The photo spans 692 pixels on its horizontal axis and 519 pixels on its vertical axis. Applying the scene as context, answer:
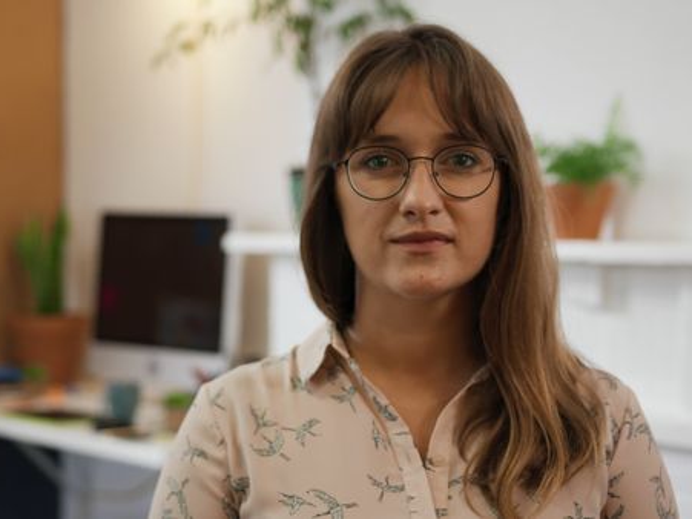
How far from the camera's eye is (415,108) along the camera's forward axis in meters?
1.25

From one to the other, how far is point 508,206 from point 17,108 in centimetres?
278

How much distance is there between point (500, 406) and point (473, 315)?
117mm

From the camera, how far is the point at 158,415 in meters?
3.12

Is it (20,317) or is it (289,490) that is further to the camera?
(20,317)

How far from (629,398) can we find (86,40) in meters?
2.89

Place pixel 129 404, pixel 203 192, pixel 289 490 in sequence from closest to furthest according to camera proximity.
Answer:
pixel 289 490
pixel 129 404
pixel 203 192

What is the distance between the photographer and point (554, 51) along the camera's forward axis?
262cm

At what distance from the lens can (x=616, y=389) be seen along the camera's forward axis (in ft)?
4.36

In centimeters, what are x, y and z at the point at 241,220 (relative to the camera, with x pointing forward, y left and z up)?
(346, 32, 12)

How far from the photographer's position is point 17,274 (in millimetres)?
3792

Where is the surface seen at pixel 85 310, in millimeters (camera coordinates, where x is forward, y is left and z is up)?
(3862, 886, -175)

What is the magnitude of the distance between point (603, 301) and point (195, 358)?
128 centimetres

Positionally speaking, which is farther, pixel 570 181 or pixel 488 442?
pixel 570 181

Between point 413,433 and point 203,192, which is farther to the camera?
point 203,192

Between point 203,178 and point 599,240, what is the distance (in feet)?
5.15

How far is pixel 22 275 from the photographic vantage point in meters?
3.80

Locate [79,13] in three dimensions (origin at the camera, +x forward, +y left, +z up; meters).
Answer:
(3.82, 0.90, 0.83)

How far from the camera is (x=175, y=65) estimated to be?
365 cm

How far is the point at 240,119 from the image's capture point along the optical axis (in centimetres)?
349

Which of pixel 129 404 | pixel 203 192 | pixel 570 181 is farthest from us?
pixel 203 192

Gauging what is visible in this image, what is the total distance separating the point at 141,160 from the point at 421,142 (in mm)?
2577

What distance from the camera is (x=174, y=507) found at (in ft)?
4.09
